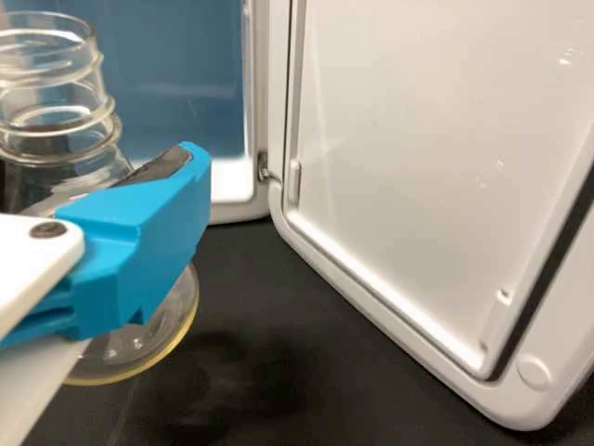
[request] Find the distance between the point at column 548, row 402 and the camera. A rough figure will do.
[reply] Approximately 20 cm.
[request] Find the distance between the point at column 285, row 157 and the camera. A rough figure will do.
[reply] Approximately 34 cm.
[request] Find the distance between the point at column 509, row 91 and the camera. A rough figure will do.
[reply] Approximately 18 cm.
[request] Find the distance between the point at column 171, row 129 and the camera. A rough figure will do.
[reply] Approximately 45 cm.
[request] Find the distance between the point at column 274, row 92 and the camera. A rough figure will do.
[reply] Approximately 33 cm.
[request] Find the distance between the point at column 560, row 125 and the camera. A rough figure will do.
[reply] Approximately 17 cm.
